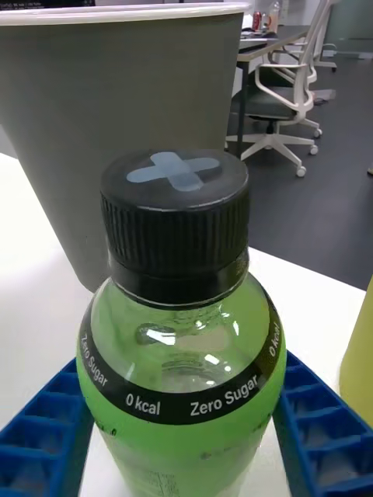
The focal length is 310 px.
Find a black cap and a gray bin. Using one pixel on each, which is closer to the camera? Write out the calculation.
Black cap: at (186, 228), depth ≈ 6.8 cm
Gray bin: at (65, 102), depth ≈ 17.3 cm
Comparison: 6.8 < 17.3
Answer: black cap
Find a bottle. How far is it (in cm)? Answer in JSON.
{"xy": [182, 365], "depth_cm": 8.3}
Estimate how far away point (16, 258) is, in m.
0.368
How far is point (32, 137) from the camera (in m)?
0.196
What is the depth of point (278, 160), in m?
2.250
